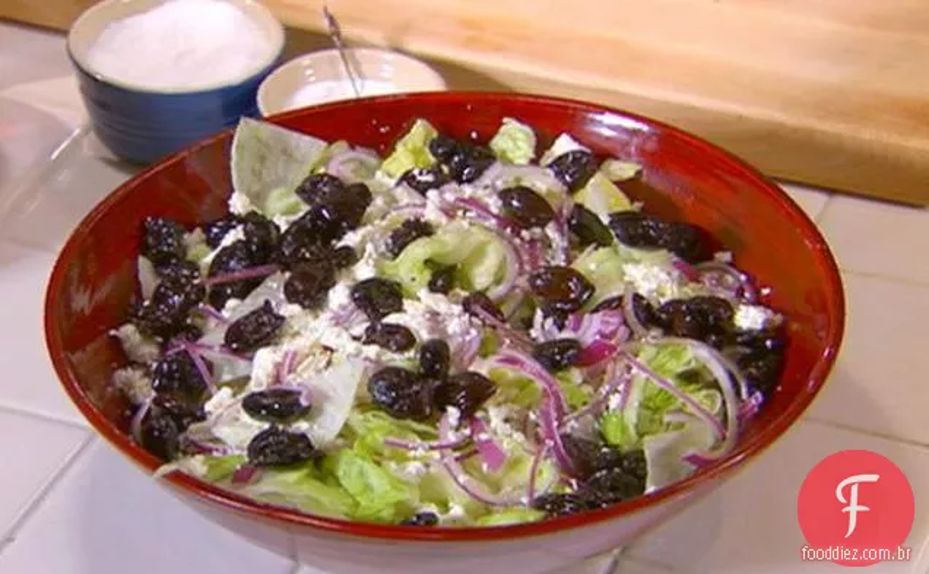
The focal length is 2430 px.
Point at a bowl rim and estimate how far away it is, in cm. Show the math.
Pixel: (488, 530)
Edge pixels: (56, 373), (845, 320)
Apparent size = √((845 − 56)² + (373 − 320)²) = 791 px
Real size ≈ 31.2 cm
Depth = focal length × real size ÷ apparent size = 2430 × 31.2 ÷ 791 = 95.8 cm
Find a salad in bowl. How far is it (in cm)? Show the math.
Pixel: (440, 333)
Edge pixels: (119, 327), (785, 345)
Apparent size = √((785 − 119)² + (345 − 327)²) = 666 px
Real size ≈ 28.6 cm
Depth = focal length × real size ÷ apparent size = 2430 × 28.6 ÷ 666 = 104.4 cm
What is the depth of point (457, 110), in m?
1.16
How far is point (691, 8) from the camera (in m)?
1.39
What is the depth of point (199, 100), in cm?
126.8
